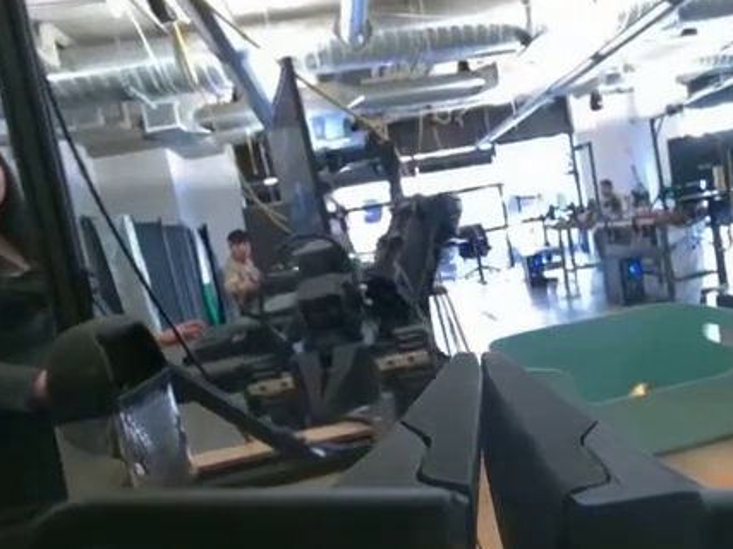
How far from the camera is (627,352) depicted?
692 mm

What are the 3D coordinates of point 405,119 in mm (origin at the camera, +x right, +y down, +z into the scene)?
(390, -1485, 5332)

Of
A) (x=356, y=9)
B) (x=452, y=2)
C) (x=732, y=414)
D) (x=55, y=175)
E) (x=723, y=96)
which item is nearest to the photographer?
(x=732, y=414)

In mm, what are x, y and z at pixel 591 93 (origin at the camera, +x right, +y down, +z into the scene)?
(2132, -1719, 5068)

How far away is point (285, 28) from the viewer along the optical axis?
4.34m

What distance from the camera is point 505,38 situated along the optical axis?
451.5 cm

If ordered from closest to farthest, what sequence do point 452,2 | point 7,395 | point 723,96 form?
point 7,395 < point 452,2 < point 723,96

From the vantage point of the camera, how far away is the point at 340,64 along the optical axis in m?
4.49

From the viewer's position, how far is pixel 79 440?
0.46 m

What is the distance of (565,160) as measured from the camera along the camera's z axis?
5.08 m

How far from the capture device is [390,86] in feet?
17.09

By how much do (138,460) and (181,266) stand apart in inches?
207.53

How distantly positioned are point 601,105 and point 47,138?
17.304ft

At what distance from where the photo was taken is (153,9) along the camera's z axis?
3.81 m

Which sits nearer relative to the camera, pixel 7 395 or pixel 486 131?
pixel 7 395

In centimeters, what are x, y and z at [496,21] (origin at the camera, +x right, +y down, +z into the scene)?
(102.8, -198.8, 428.3)

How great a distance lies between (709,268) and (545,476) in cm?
509.3

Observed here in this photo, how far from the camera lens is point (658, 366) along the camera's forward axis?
0.69 m

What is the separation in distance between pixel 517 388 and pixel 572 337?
653mm

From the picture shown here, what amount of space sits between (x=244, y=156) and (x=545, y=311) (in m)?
3.10

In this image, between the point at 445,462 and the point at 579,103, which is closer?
the point at 445,462

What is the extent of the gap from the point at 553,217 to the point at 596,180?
0.53 metres
